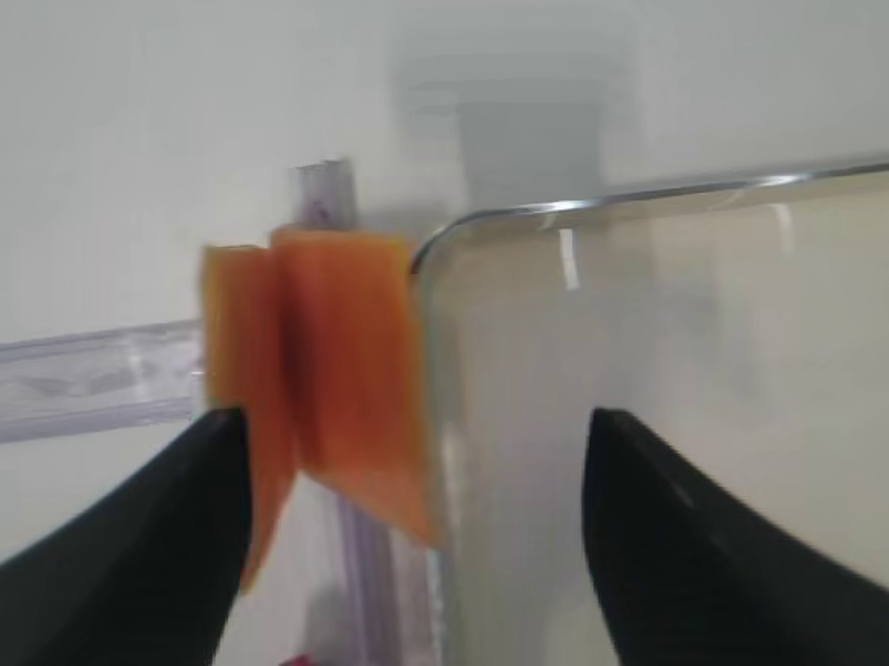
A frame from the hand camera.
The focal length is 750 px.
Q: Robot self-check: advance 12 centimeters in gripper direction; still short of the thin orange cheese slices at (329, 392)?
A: No
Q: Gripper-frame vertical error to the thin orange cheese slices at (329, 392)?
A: 4.5 centimeters down
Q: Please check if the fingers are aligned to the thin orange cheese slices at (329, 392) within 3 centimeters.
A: No
